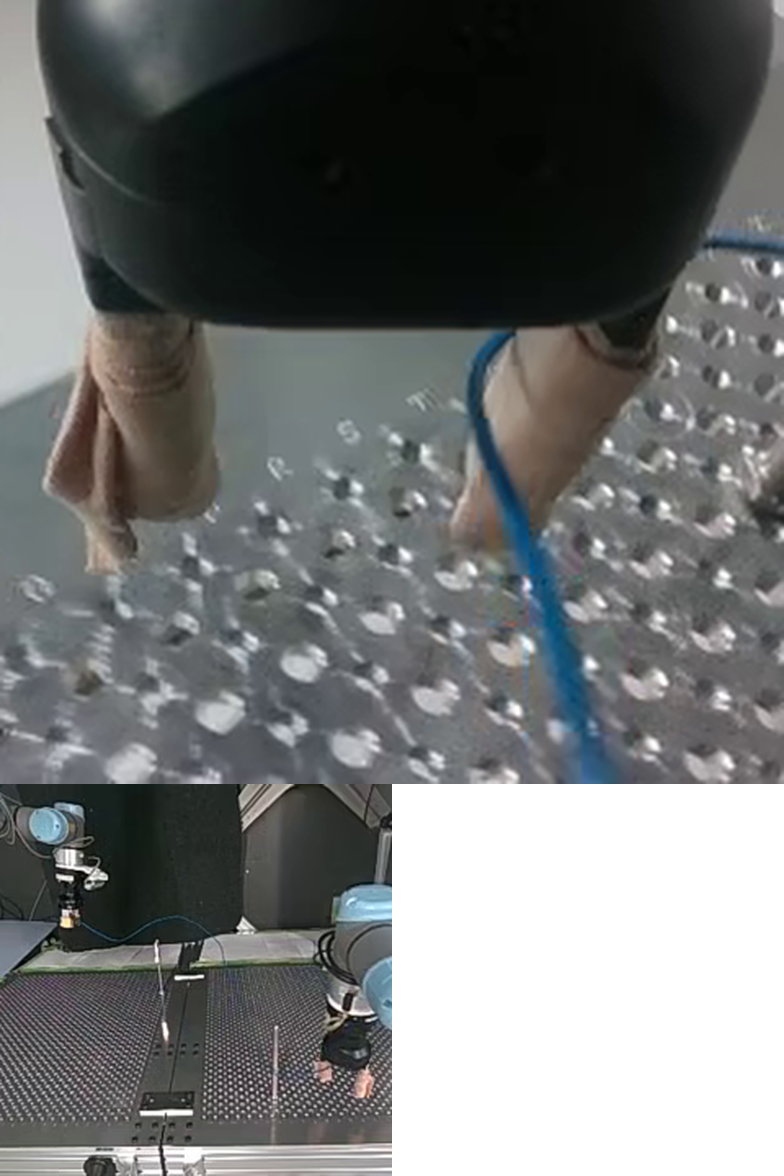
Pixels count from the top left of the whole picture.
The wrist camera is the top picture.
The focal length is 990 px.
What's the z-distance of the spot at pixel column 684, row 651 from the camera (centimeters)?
about 22.2 centimeters
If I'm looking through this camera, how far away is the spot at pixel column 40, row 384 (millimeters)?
about 238 millimeters
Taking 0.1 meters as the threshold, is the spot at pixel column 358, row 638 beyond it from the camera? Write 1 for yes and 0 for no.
1
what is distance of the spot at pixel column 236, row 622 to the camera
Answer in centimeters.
about 21.1 centimeters
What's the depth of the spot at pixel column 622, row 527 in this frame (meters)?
about 0.238 meters
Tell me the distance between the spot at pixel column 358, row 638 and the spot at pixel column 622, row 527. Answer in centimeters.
about 6.9 centimeters
